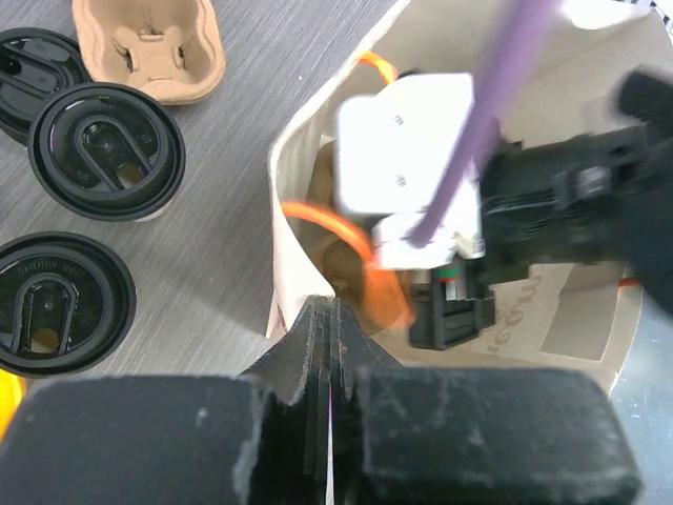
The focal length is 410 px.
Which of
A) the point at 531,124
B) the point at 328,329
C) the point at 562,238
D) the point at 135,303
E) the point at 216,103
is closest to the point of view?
the point at 328,329

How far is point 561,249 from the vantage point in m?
0.179

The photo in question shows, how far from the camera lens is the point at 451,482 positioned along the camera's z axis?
2.9 centimetres

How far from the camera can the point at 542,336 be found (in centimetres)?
20.3

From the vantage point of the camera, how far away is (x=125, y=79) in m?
0.346

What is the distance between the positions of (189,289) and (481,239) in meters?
0.276

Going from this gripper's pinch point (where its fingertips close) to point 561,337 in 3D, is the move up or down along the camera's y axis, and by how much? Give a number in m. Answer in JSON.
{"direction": "down", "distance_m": 0.021}

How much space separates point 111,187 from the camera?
248 millimetres

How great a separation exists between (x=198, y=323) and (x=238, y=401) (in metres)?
0.366

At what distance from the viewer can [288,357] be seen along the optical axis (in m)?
0.089

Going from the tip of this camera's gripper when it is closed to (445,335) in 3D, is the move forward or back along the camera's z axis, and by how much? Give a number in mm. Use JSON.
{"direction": "forward", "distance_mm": 35}

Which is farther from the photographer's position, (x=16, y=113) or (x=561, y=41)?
(x=16, y=113)

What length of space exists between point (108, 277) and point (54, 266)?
2.9 cm

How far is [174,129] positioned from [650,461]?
679mm

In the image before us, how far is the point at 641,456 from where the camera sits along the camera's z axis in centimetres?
53.1

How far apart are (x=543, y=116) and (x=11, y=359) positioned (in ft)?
1.076

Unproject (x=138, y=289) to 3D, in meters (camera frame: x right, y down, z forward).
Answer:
(-0.175, 0.031, 0.361)

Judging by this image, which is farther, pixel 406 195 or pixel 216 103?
pixel 216 103

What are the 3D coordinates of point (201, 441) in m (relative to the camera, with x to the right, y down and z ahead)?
(-0.010, 0.014, 0.031)

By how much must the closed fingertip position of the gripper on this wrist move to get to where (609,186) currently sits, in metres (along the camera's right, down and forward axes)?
(0.108, -0.044, 0.008)

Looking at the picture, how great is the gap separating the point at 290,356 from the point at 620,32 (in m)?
0.220

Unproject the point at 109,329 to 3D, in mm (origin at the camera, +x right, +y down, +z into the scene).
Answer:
(-137, 45, 248)

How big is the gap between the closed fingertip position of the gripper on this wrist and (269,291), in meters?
0.256

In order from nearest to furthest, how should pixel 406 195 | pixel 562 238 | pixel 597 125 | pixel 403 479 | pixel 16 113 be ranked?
pixel 403 479 → pixel 406 195 → pixel 562 238 → pixel 597 125 → pixel 16 113

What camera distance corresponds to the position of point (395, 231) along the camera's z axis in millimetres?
129

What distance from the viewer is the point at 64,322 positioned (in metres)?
0.239

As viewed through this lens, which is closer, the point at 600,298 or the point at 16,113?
the point at 600,298
